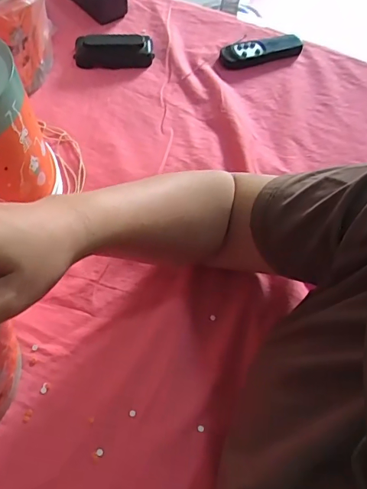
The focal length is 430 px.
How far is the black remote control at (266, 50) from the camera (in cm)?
58.8
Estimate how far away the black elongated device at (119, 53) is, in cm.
58.3
